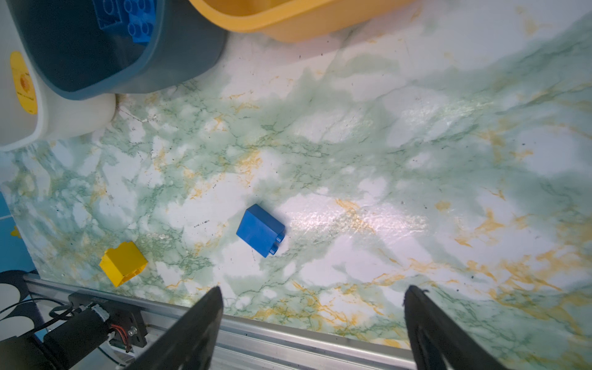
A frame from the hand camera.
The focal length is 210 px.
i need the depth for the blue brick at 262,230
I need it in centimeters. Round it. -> 20 centimeters
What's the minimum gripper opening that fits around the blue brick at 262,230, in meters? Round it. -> 0.04 meters
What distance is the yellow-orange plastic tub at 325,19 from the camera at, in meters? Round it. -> 0.12 meters
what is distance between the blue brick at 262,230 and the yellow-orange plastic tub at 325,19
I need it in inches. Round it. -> 6 inches
